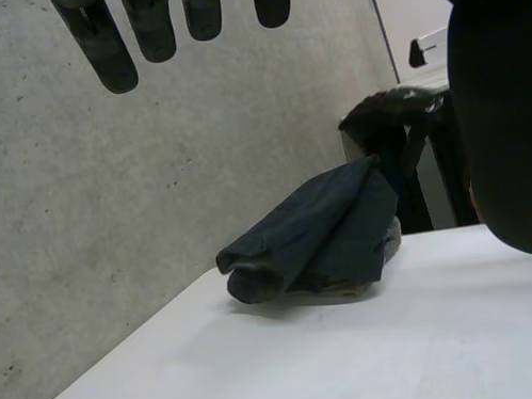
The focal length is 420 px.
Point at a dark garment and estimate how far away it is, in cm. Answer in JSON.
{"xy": [322, 237], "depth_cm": 54.9}
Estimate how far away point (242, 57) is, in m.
1.244
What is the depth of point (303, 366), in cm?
47.4
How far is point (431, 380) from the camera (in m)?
0.387
